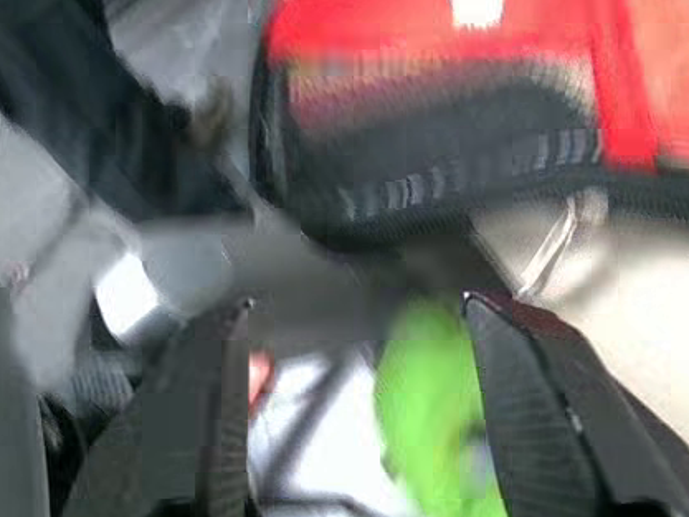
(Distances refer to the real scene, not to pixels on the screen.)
[INFO] distance between the point at 136,443 and the point at 618,436: 0.049 m
[INFO] the point at 136,443 distance to camera: 0.065 m
[INFO] the point at 66,128 depth value: 0.812 m
[INFO] straight-line distance the point at 494,445 to the point at 564,304: 0.089 m
[INFO] farther one between the point at 494,445 and the point at 618,436: The point at 494,445
